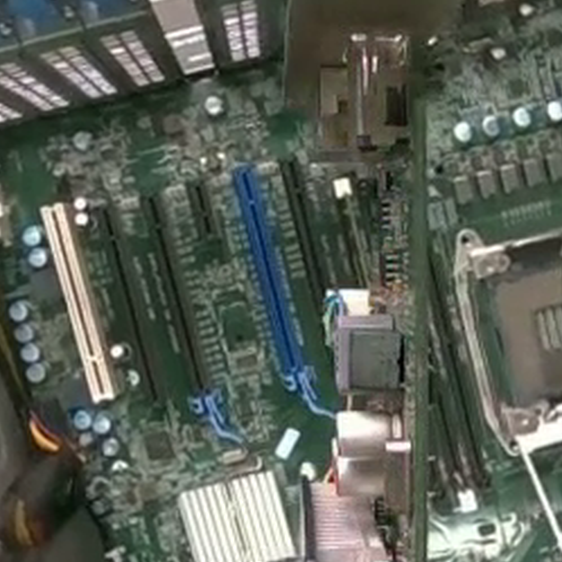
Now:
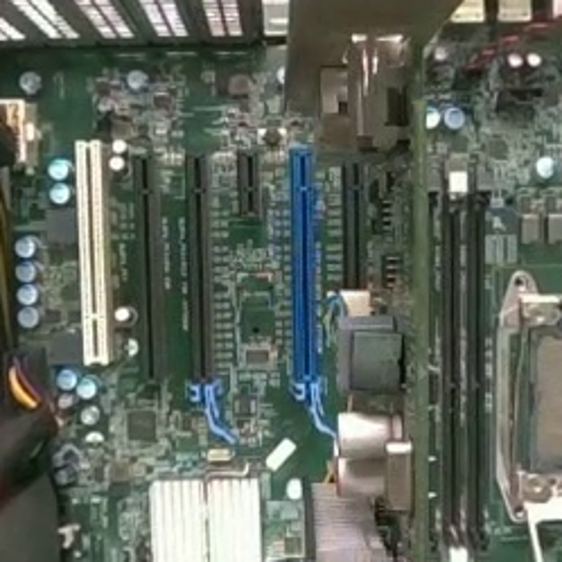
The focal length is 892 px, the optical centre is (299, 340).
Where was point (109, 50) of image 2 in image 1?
[52, 120]
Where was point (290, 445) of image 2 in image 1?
[294, 433]
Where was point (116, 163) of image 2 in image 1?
[81, 219]
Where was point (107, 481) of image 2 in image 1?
[139, 502]
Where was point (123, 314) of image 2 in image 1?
[118, 351]
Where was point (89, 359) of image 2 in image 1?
[97, 398]
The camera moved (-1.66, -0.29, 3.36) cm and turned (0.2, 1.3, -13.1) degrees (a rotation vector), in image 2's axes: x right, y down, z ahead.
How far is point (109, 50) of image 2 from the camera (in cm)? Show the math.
Same point in image 1: (52, 120)
Lens distortion: small
Without the rotation = (52, 120) rotated by (-0.2, -1.3, 13.1) degrees = (87, 69)
Shift in x = 87 - 109 = -22 px
Pixels from centre = 87 - 299 = -212 px
Depth = (focal length · move right - pixels from centre · move ahead) / shift = (892 · (-1.66) - (-212) · 3.36) / (-22) = (-1480.72 - (-712.32)) / (-22) = -768.4 / (-22) = 34.9 cm
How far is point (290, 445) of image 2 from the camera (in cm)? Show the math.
Same point in image 1: (294, 433)
Lens distortion: small
Without the rotation = (294, 433) rotated by (-0.2, -1.3, 13.1) degrees = (253, 430)
Shift in x = 253 - 290 = -37 px
Pixels from centre = 253 - 299 = -46 px
Depth = (focal length · move right - pixels from centre · move ahead) / shift = (892 · (-1.66) - (-46) · 3.36) / (-37) = (-1480.72 - (-154.56)) / (-37) = -1326.16 / (-37) = 35.8 cm
